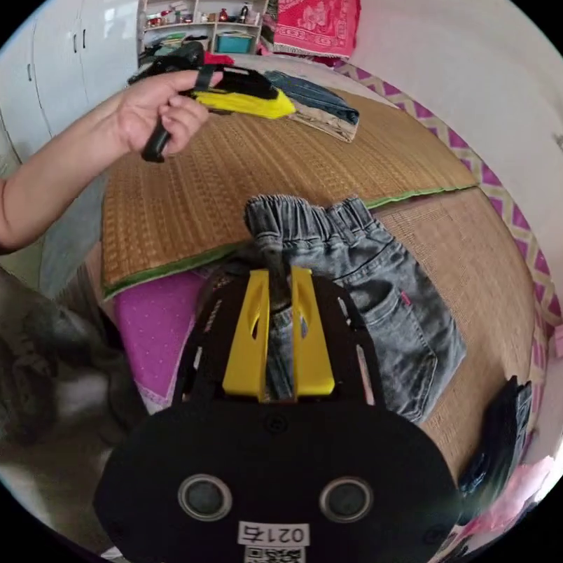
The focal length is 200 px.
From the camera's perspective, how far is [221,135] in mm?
429

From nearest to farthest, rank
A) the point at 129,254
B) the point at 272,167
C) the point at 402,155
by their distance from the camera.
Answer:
the point at 129,254 < the point at 272,167 < the point at 402,155

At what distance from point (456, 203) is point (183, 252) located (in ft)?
3.44

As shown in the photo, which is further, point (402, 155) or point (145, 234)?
point (402, 155)

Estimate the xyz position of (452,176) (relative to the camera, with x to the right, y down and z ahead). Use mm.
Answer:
(970, -584, 779)

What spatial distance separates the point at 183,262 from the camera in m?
0.29

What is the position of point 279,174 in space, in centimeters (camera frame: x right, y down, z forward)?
(-0.4, -23.7, 40.7)

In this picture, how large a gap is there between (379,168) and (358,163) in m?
0.09

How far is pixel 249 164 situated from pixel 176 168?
0.16 meters

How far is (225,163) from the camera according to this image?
387 millimetres

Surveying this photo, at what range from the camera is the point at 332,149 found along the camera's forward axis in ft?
1.66

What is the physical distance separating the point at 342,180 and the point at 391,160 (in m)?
0.34

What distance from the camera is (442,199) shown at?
1.991 ft

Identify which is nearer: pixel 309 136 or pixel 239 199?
pixel 239 199

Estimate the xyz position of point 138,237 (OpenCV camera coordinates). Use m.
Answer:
(-0.244, -0.073, 0.285)

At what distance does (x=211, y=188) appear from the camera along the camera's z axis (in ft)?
1.16

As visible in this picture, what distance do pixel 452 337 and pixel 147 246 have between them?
58.7cm

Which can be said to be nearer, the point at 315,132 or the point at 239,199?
the point at 239,199

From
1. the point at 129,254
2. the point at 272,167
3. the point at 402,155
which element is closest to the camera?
the point at 129,254

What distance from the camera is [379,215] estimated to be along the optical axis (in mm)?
443

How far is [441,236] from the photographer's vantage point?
498 mm

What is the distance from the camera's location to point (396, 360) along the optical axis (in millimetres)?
290

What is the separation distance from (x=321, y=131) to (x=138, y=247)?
0.63m
